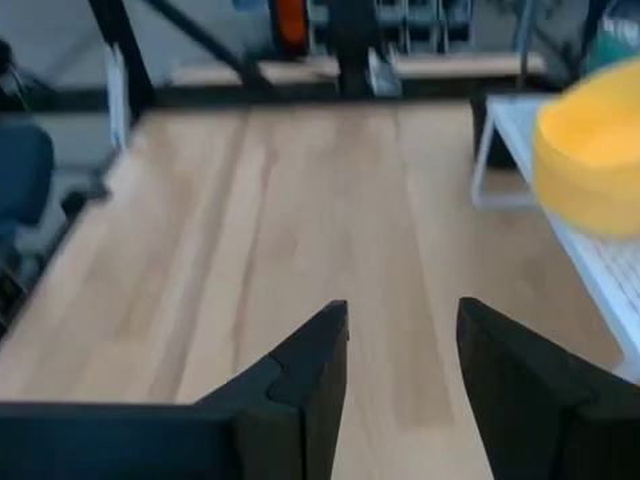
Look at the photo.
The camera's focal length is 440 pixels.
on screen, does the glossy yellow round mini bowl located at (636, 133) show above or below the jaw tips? Above.
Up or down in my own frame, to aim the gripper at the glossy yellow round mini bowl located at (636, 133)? Up.
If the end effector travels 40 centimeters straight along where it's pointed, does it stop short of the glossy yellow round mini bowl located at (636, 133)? No.
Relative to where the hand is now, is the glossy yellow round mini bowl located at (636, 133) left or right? right
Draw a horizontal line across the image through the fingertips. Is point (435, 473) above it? No.
